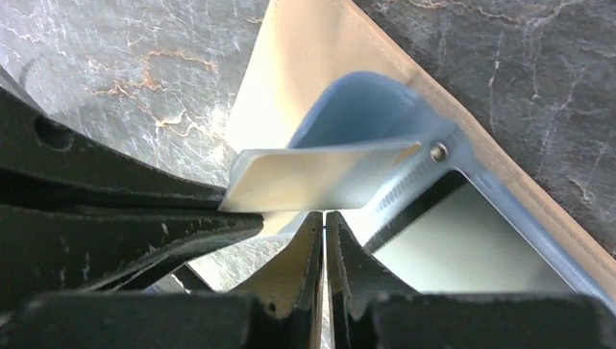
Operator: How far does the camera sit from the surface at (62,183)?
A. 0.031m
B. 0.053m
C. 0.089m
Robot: C. 0.089m
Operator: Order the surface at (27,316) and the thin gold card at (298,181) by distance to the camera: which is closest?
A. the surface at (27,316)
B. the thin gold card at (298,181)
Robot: A. the surface at (27,316)
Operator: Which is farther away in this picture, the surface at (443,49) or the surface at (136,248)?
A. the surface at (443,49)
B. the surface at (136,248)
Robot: A. the surface at (443,49)
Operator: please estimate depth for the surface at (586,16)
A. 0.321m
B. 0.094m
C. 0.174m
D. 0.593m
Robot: B. 0.094m
